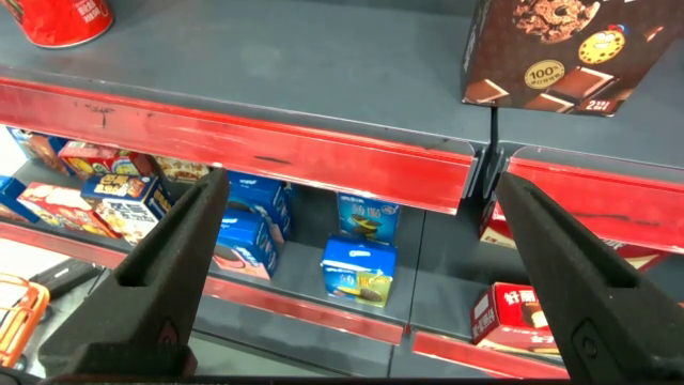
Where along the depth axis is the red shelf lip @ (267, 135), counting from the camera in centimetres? 23.1cm.
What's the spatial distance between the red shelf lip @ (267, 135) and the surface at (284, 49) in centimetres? 8.4cm.
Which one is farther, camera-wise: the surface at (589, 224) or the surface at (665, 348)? The surface at (589, 224).
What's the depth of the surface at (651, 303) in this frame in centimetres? 7.2cm.
